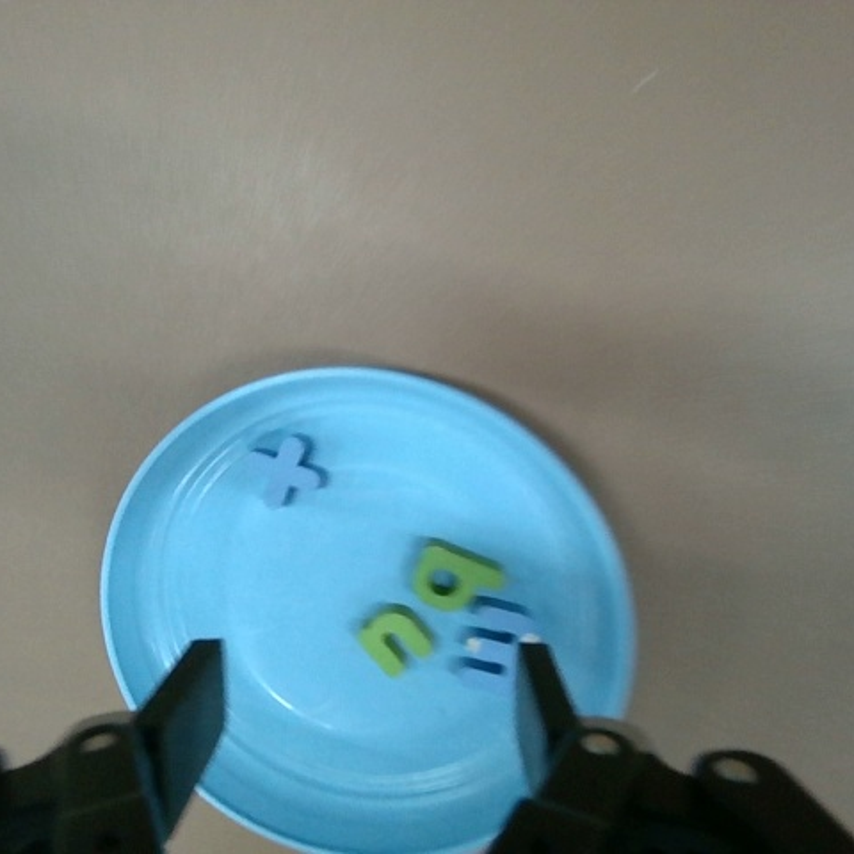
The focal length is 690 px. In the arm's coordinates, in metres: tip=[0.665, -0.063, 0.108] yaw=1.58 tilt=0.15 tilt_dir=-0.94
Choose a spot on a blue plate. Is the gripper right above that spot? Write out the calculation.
Blue plate: pixel (451, 596)
Going straight down, the gripper lands at: (417, 549)
Gap right in the image ≈ 0.013 m
Gap up in the image ≈ -0.016 m
Image right, in the arm's axes = (cos(yaw), sin(yaw)) = (cos(1.58), sin(1.58)) = (-0.009, 1.000)
Image up, in the arm's axes = (-sin(yaw), cos(yaw)) = (-1.000, -0.009)
Move = gap right × image right + gap up × image up = 0.013 × (-0.009, 1.000) + (-0.016) × (-1.000, -0.009) = (0.016, 0.013) m
Goal = tip + move = (0.665, -0.063) + (0.016, 0.013) = (0.681, -0.050) m
Length of the move = √(0.016² + 0.013²) = 0.021 m
Lined up (within 0.02 m)? 0.021 ≥ 0.02, so no
